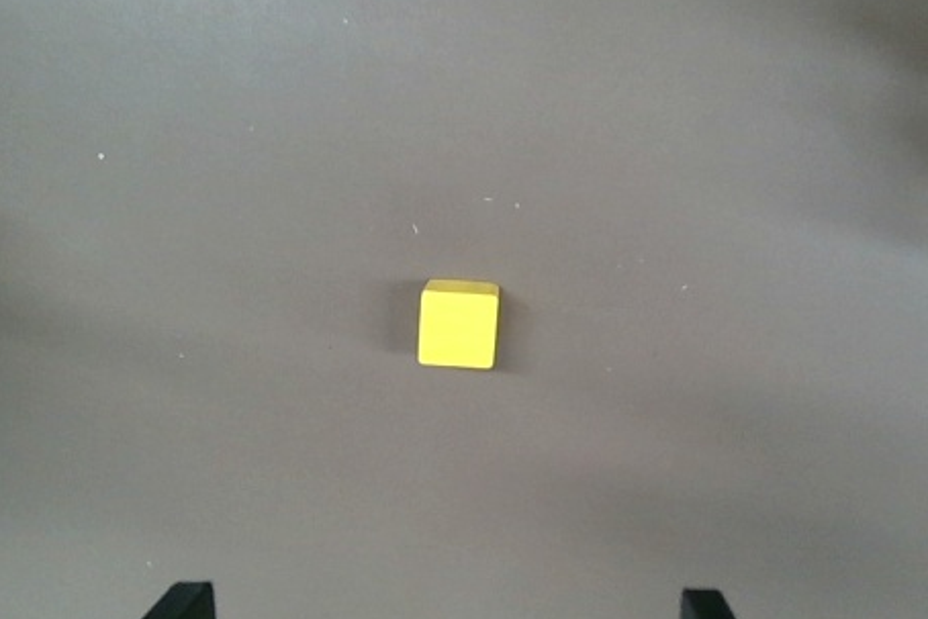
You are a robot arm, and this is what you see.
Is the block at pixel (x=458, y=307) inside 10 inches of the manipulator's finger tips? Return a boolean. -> false
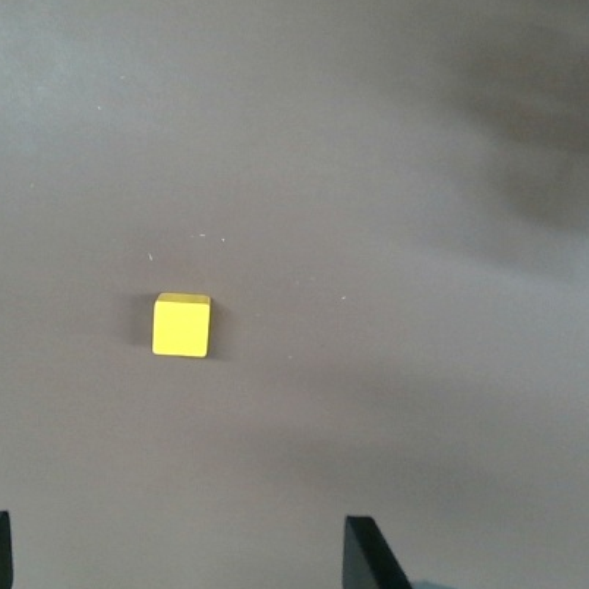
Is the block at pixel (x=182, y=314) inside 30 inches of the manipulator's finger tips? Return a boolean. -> true
